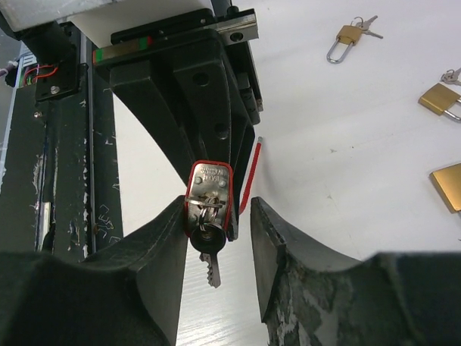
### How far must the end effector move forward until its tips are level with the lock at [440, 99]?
Looks like 21.4 cm.

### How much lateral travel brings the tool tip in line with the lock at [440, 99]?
About 26.8 cm to the right.

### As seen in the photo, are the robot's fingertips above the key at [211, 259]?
Yes.

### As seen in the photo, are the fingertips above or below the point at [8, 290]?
The fingertips appear above the point at [8, 290] in the photo.

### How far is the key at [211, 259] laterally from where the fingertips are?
That's 0.4 cm to the left.

